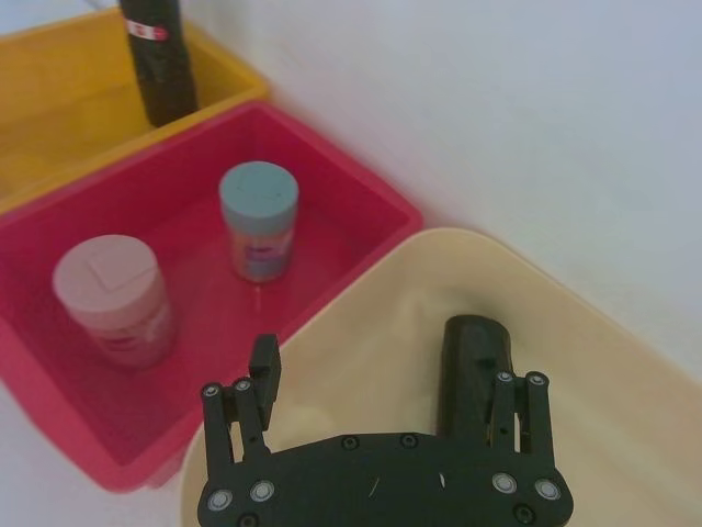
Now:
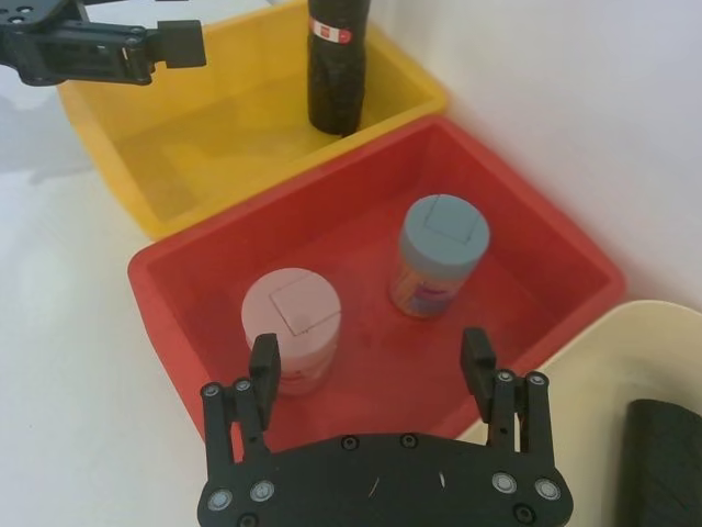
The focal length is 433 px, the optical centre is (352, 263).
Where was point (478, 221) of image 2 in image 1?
[287, 179]
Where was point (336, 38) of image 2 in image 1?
[152, 36]
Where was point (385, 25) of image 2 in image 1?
[207, 26]
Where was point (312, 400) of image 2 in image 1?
[159, 370]
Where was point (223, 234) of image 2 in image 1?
[43, 218]
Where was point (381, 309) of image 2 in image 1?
[225, 279]
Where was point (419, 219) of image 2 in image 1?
[233, 183]
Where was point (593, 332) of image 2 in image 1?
[394, 260]
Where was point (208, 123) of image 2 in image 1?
[41, 129]
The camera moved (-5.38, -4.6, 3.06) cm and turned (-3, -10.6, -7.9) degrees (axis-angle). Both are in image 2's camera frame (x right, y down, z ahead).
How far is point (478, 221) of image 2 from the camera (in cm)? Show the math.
Match in image 1: (287, 179)
Lens distortion: small
Without the rotation = (287, 179) rotated by (3, 10.6, 7.9) degrees = (381, 153)
Parallax in x = 381 - 478 = -97 px
Pixels from centre = 381 - 352 = 29 px
Depth = (focal length · move right - pixels from centre · move ahead) / parallax = (433 · (-5.38) - 29 · 3.06) / (-97) = (-2329.54 - 88.74) / (-97) = -2418.28 / (-97) = 24.9 cm
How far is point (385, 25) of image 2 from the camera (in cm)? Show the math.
Match in image 1: (207, 26)
Lens distortion: small
Without the rotation = (207, 26) rotated by (3, 10.6, 7.9) degrees = (323, -7)
Parallax in x = 323 - 385 = -62 px
Pixels from centre = 323 - 352 = -29 px
Depth = (focal length · move right - pixels from centre · move ahead) / parallax = (433 · (-5.38) - (-29) · 3.06) / (-62) = (-2329.54 - (-88.74)) / (-62) = -2240.8 / (-62) = 36.1 cm
